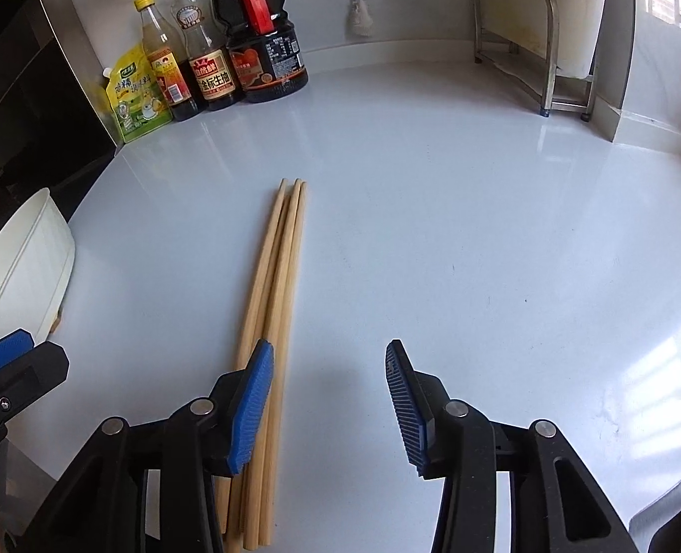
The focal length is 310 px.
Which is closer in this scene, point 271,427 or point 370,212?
point 271,427

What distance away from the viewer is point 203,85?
36.9cm

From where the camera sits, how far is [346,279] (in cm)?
18.1

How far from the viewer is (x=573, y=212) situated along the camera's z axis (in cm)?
17.9

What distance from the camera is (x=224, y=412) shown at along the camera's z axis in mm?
76

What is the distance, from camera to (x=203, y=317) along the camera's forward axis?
182 millimetres

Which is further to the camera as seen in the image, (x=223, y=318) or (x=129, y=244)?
(x=129, y=244)

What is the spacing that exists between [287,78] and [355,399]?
40.9cm

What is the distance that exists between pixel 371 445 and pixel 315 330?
68 millimetres

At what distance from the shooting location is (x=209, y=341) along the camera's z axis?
0.170 meters

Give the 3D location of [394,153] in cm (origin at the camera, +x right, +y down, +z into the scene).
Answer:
(4.7, -10.5, 24.6)

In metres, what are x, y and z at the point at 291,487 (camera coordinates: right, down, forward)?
(-0.022, 0.099, 0.117)

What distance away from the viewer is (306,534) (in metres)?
0.103

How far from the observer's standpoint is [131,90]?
0.390 metres

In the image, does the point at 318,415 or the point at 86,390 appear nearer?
the point at 318,415

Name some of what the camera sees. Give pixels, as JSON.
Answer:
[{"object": "steel rack", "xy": [542, 39]}]

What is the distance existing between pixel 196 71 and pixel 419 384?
48.9 cm

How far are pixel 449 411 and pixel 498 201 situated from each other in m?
0.173
